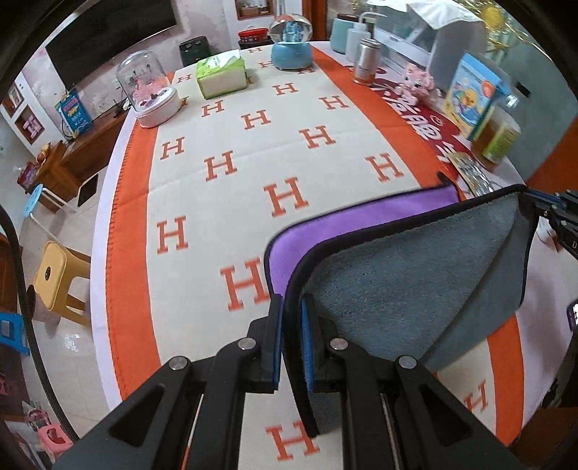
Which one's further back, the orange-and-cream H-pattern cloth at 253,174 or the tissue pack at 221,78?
tissue pack

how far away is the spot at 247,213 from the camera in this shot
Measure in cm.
25.6

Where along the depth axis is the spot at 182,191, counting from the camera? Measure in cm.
27.6

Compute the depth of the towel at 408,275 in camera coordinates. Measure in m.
0.128

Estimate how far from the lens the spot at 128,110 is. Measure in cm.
110.7

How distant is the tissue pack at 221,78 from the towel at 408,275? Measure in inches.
18.2

